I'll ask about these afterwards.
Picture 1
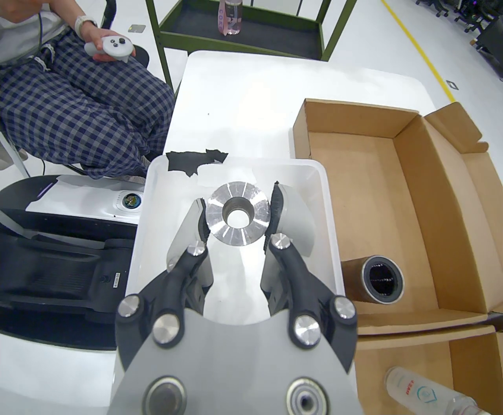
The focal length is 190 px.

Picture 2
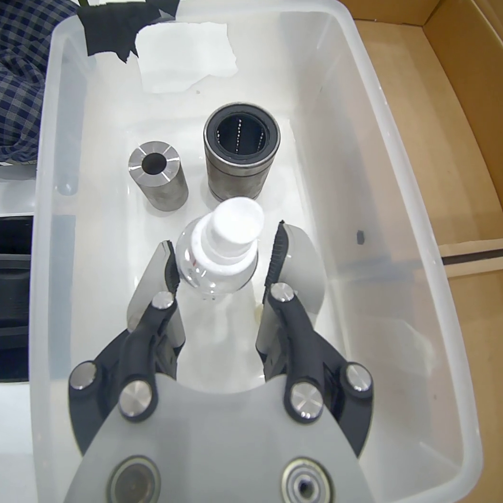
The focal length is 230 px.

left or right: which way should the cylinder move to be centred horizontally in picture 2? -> right
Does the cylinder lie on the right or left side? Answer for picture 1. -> right
